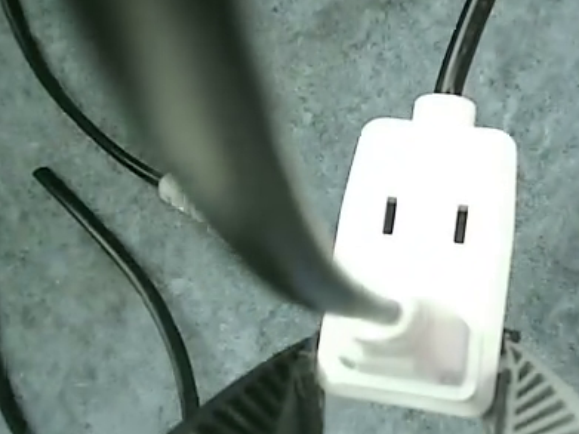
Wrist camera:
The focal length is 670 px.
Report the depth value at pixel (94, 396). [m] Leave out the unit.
0.216
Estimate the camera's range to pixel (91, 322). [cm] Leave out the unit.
21.3
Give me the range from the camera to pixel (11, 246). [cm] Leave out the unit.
22.0
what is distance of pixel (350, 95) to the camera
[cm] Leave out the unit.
18.0
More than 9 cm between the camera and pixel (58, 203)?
Yes
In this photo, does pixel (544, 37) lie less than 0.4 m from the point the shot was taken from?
Yes
